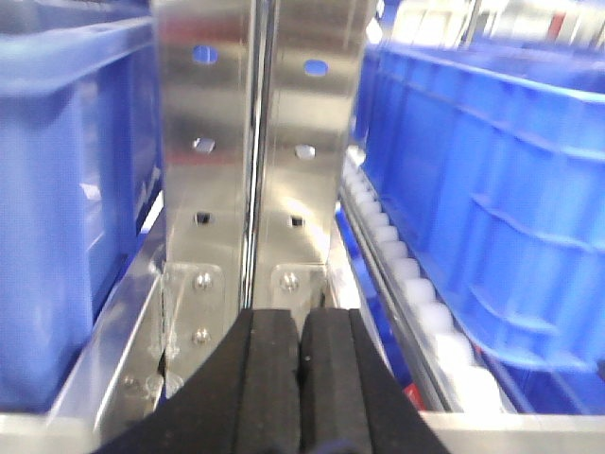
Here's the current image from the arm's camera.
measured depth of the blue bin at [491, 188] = 30 centimetres
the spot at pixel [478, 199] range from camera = 31 centimetres
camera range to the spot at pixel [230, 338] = 9 centimetres
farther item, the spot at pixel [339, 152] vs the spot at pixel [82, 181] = The spot at pixel [339, 152]
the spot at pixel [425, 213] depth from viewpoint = 40 centimetres
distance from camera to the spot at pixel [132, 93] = 29 centimetres
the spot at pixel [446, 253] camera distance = 35 centimetres
